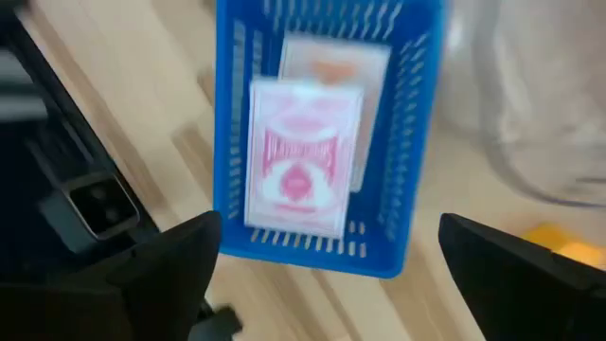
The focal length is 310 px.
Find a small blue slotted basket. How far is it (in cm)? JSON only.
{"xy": [411, 142], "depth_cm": 16.3}
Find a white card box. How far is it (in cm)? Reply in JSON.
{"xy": [303, 166], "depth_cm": 18.5}
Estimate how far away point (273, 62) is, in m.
0.208
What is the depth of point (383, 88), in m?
0.201
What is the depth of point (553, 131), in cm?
20.0
